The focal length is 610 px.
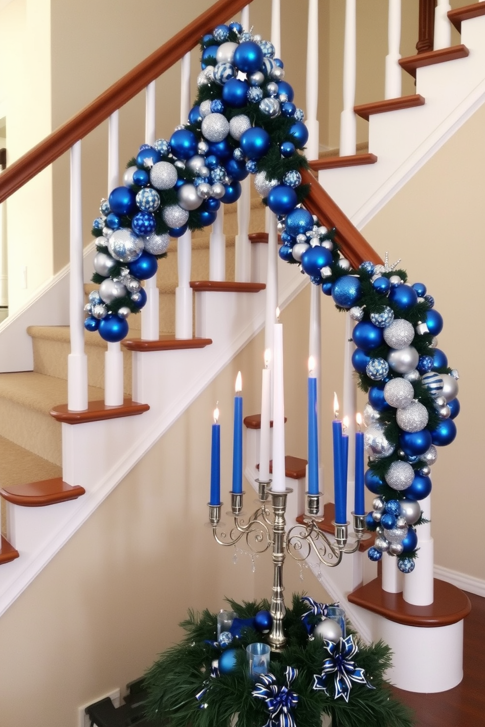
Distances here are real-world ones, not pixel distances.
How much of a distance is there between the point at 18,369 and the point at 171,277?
0.80 metres

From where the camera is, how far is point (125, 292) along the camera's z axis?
1437 mm

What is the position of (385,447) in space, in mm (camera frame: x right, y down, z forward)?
(270, 159, 1159)

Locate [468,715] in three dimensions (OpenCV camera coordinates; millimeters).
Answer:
(568, 885, 1540)

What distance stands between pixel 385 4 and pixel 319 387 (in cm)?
316

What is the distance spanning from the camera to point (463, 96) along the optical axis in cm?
181

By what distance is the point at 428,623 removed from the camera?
1.57 m

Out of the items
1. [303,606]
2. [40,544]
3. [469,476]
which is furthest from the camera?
[469,476]

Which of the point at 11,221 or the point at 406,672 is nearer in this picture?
the point at 406,672

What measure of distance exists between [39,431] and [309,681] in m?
1.19

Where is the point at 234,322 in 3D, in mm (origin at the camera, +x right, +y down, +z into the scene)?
(-23, -122, 1834)

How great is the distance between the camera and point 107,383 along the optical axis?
1.65m

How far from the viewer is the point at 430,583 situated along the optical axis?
164 centimetres

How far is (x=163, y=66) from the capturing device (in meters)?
1.66

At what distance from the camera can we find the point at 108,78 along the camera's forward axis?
285 cm

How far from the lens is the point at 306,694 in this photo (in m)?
1.06

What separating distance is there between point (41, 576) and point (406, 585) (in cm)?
96

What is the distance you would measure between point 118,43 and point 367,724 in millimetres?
2905

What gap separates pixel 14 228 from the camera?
302cm

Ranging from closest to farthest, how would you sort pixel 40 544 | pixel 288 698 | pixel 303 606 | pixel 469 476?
pixel 288 698, pixel 303 606, pixel 40 544, pixel 469 476

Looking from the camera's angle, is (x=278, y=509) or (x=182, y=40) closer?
(x=278, y=509)

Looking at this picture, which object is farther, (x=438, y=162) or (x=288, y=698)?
(x=438, y=162)

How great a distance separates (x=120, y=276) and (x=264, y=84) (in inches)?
21.6
